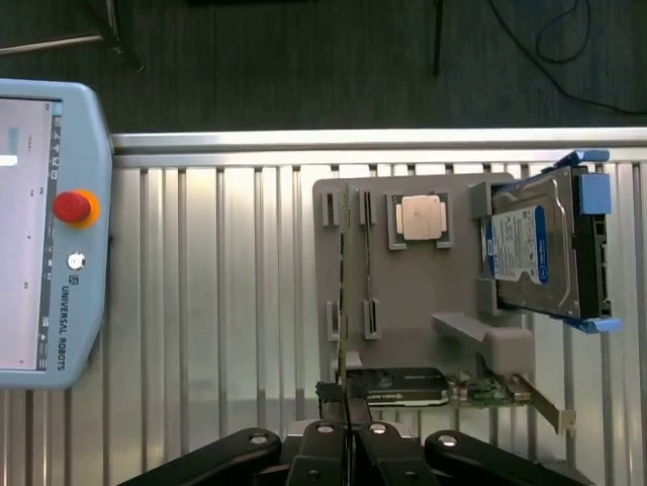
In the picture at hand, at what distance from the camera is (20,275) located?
1.246 feet

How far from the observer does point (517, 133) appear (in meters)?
0.418

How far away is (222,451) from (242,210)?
1.104 feet

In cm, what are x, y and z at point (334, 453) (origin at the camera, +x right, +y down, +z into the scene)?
(0.3, 4.8, 9.3)

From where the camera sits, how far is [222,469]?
0.088 m

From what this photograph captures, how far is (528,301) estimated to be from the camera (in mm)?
316

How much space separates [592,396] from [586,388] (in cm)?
1.0

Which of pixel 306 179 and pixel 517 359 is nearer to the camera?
pixel 517 359

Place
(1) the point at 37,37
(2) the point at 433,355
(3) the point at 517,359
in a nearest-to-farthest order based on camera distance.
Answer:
1. (3) the point at 517,359
2. (2) the point at 433,355
3. (1) the point at 37,37

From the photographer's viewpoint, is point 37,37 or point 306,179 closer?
point 306,179

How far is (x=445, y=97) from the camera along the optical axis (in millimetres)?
1279

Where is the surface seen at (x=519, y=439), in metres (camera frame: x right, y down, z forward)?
(0.203, 0.199, 0.408)

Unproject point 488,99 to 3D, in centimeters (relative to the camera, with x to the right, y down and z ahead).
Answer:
(54.0, -48.0, 128.4)

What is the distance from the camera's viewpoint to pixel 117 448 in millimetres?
403

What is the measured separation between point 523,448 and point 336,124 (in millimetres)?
1056

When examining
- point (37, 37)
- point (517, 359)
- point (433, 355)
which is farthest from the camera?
point (37, 37)

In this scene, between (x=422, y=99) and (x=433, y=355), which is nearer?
(x=433, y=355)

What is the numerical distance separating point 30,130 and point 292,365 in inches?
13.68

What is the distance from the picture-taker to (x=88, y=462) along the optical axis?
402mm

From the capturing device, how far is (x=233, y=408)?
15.99 inches

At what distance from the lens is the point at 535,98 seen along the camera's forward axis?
1.291 metres

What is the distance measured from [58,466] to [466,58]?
4.693 ft

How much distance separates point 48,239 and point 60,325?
0.083 metres
